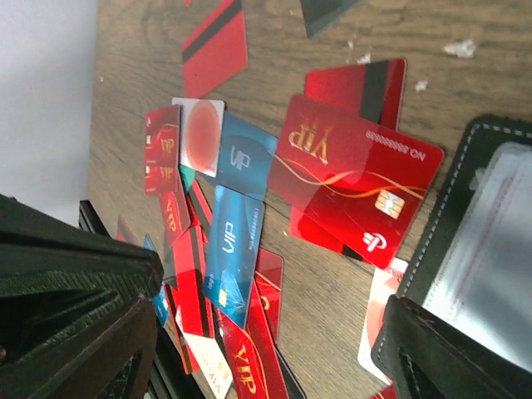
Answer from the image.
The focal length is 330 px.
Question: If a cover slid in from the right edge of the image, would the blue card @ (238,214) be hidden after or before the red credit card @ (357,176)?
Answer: after

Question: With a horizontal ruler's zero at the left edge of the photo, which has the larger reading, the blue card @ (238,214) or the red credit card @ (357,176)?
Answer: the red credit card

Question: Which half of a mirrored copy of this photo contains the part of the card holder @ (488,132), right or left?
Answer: left

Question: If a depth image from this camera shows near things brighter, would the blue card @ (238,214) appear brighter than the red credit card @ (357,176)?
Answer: no

